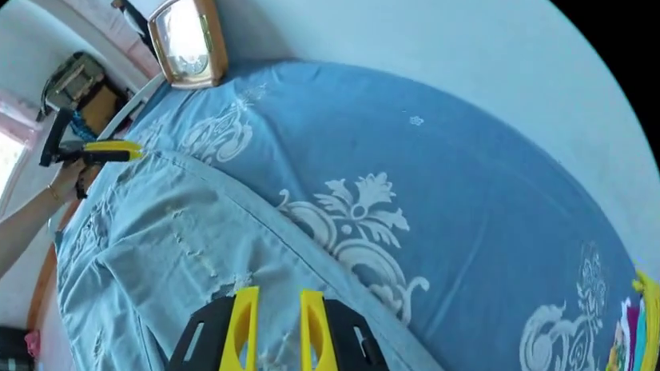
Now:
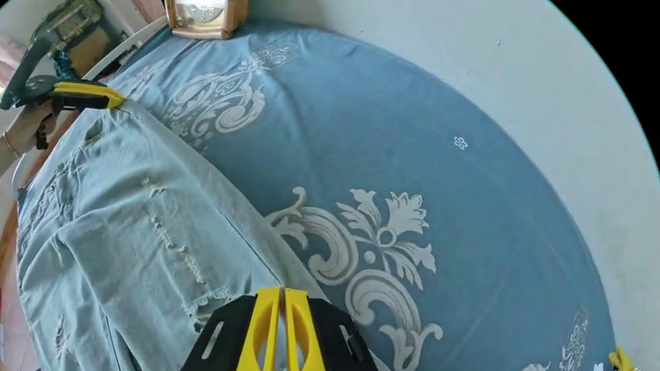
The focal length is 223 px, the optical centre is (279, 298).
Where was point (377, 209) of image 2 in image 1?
[348, 192]
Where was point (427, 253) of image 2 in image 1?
[399, 216]
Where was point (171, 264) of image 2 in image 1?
[191, 267]
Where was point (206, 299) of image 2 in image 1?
[218, 287]
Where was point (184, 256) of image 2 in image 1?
[200, 258]
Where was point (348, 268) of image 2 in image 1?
[329, 242]
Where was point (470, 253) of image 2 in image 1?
[442, 208]
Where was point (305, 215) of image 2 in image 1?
[291, 209]
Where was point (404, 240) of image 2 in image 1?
[375, 210]
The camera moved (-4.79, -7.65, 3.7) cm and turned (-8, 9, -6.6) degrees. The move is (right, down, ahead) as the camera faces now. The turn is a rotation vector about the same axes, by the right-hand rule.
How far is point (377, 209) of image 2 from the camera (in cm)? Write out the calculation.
Same point in image 1: (348, 192)
Lens distortion: too large to triangulate
Depth by eye ≈ 25.4 cm
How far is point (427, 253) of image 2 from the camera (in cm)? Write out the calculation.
Same point in image 1: (399, 216)
Lens distortion: too large to triangulate
Depth by eye ≈ 23.8 cm
